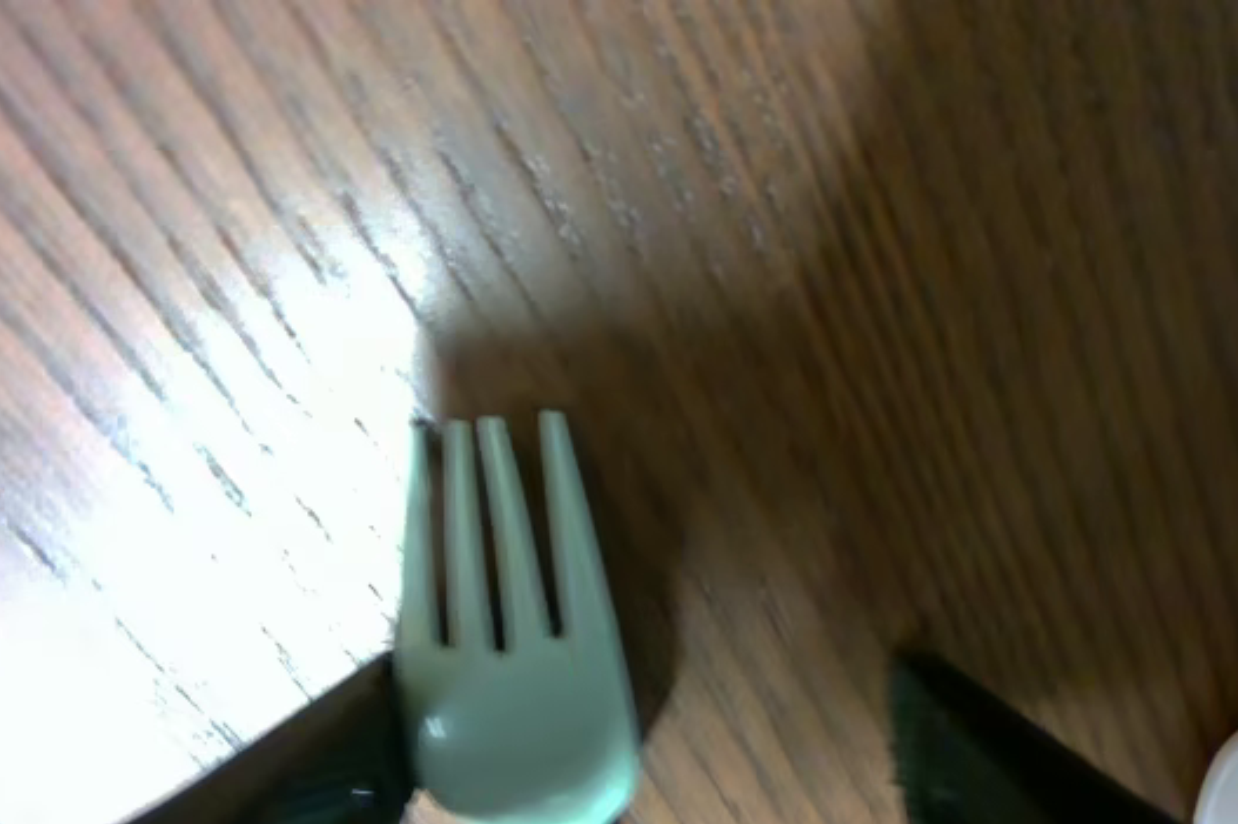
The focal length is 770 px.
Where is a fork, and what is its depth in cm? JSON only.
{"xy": [520, 717], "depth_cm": 8.1}
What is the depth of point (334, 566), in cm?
9.0
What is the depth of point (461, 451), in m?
0.084
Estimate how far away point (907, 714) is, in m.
0.089
